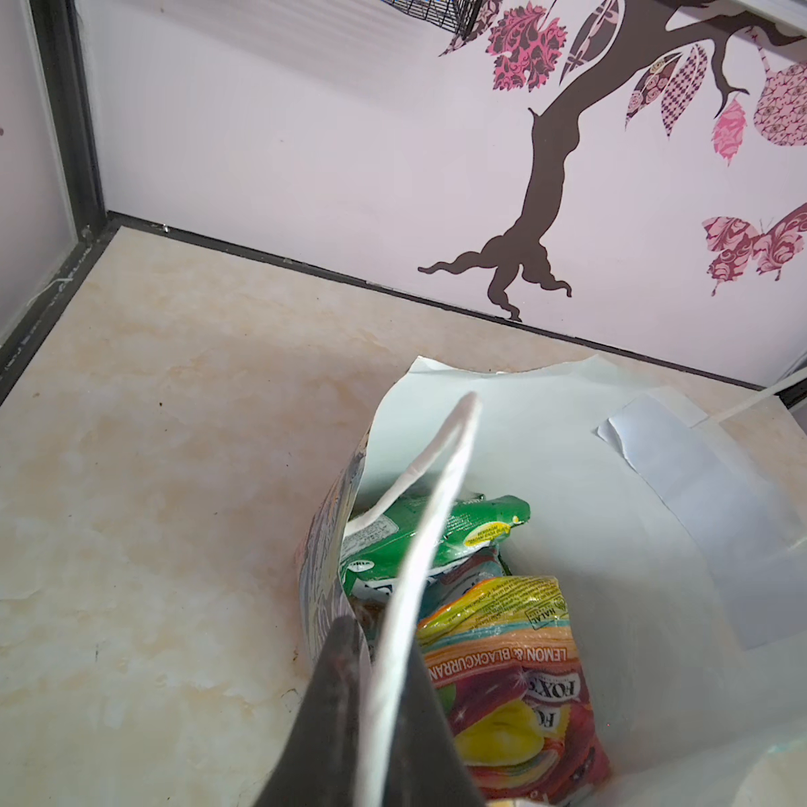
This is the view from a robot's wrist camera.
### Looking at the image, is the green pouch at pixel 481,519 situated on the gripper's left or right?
right

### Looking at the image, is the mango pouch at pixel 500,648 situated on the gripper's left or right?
right

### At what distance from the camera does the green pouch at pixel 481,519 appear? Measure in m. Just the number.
0.246

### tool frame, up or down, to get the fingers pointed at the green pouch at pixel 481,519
down

